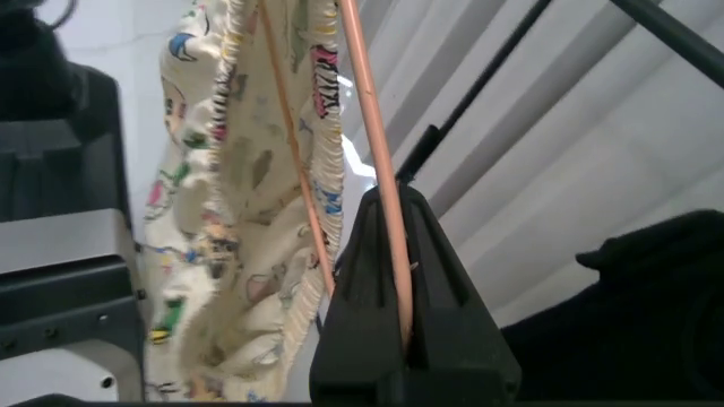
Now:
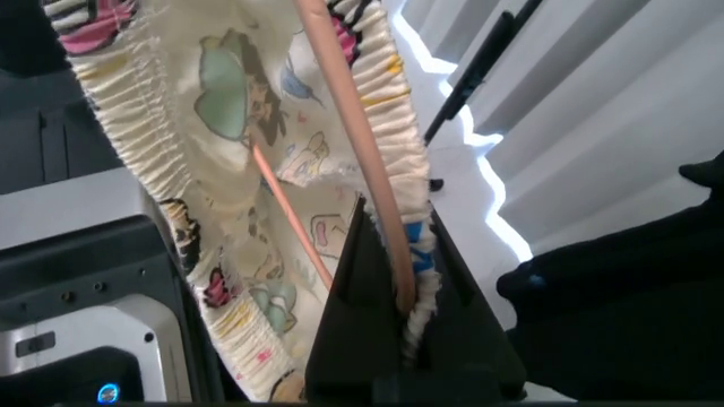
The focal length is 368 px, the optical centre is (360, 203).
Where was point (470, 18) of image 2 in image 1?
[397, 132]
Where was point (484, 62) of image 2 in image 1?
[415, 163]
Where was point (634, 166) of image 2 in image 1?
[537, 256]
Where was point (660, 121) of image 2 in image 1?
[551, 218]
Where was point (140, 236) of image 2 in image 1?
[107, 279]
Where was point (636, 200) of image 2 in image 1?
[543, 286]
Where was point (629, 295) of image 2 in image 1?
[550, 359]
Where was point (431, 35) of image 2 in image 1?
[361, 145]
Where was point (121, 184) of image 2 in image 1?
[94, 225]
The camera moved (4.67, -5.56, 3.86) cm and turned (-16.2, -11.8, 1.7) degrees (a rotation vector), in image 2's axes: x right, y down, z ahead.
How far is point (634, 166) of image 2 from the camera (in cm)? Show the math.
Match in image 1: (537, 256)
Lens distortion: small
Corrected for the turn = (537, 256) rotated by (16.2, 11.8, -1.7) degrees = (643, 144)
Shift in y = 144 - 166 = -22 px
Pixels from centre = 144 - 203 = -59 px
Depth = (focal length * move down - pixels from centre * move ahead) / shift = (368 * (-5.56) - (-59) * 3.86) / (-22) = (-2046.08 - (-227.74)) / (-22) = -1818.34 / (-22) = 82.7 cm
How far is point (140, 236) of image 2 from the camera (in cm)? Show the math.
Match in image 1: (107, 279)
Lens distortion: small
Corrected for the turn = (107, 279) rotated by (16.2, 11.8, -1.7) degrees = (210, 177)
Shift in x = 210 - 140 = 70 px
Pixels from centre = 210 - 360 = -150 px
Depth = (focal length * move right - pixels from centre * move ahead) / shift = (368 * 4.67 - (-150) * 3.86) / 70 = (1718.56 - (-579)) / 70 = 2297.56 / 70 = 32.8 cm
